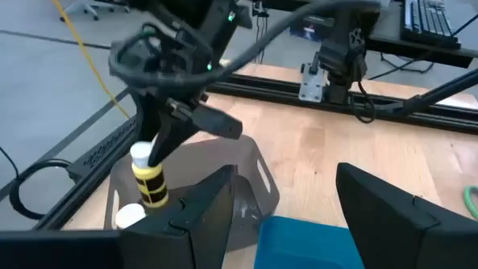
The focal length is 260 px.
> how far to strafe and how far to raise or lower to aim at the white cap at pixel x=131, y=212
No need to be exact. Answer in a sentence.
Shift 14 cm left and 12 cm down.
> How far is it from the fingertips to the yellow-banded paint bottle? No need to be exact. Tell me briefly.
Close to 26 cm.
> What is the projected distance from the fingertips to the white cap at pixel x=131, y=212 along the approach direction? No need to be exact. Answer in a sentence.
The white cap at pixel x=131, y=212 is 12 cm ahead.
